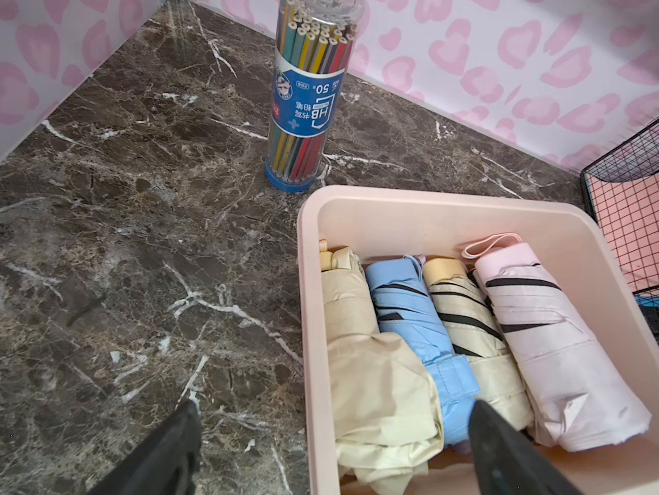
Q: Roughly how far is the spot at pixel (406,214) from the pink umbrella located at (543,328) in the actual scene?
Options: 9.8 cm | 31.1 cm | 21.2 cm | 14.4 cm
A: 14.4 cm
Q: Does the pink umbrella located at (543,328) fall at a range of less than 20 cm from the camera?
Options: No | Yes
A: No
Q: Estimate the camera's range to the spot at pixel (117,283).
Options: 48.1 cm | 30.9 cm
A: 30.9 cm
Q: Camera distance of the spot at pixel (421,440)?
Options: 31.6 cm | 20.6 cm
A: 20.6 cm
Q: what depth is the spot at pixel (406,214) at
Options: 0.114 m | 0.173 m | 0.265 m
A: 0.265 m
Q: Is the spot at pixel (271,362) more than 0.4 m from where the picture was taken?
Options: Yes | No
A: No
